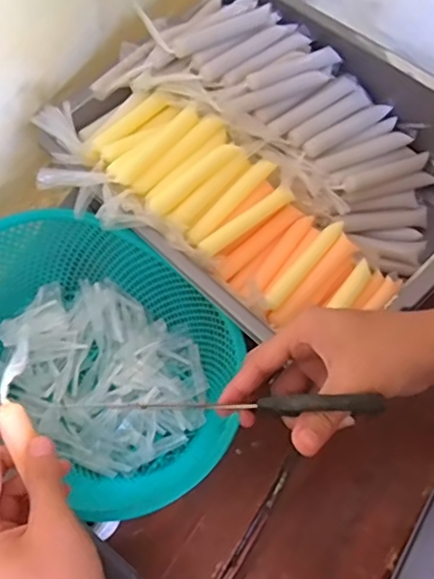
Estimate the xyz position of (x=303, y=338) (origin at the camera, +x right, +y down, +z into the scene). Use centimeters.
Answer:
(5.3, 3.0, 35.5)

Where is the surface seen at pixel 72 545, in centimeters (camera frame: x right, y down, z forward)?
(-7.7, 13.7, 30.6)

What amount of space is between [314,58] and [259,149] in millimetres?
123

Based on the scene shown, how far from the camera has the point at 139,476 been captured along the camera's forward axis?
0.527 m

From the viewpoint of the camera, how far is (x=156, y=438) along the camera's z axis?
20.88 inches

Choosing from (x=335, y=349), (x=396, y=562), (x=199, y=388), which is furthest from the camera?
(x=199, y=388)

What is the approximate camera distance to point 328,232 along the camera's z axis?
547mm

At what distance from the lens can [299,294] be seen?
563mm

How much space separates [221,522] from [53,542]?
0.792 ft

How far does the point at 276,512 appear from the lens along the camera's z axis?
0.508 meters

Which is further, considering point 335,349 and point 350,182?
point 350,182

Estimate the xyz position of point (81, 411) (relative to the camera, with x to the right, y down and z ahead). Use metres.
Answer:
(-0.130, 0.117, 0.549)

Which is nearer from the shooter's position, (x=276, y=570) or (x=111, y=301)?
(x=276, y=570)

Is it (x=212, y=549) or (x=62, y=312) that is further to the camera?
(x=62, y=312)

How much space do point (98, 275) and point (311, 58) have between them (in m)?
0.312

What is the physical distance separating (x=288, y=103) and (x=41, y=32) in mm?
254

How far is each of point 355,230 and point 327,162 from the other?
7.3 cm

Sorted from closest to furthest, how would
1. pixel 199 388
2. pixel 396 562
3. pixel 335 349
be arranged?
pixel 335 349 < pixel 396 562 < pixel 199 388

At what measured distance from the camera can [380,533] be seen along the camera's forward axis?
1.628 ft

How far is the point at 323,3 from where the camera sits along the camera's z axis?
0.796 m

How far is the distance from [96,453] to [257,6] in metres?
0.486

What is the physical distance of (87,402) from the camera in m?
0.555

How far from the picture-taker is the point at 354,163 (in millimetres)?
579
